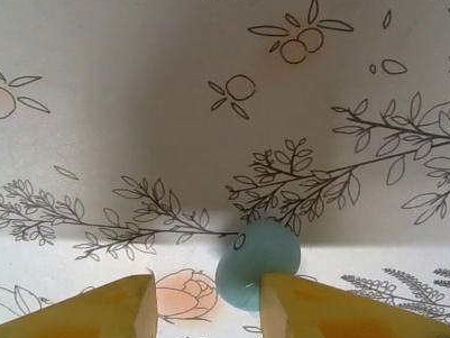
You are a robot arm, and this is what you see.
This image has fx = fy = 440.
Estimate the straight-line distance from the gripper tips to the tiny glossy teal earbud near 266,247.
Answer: 1.7 cm
